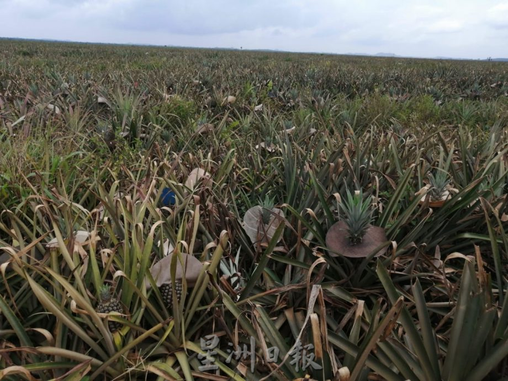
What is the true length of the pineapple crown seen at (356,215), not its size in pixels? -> 0.18 m
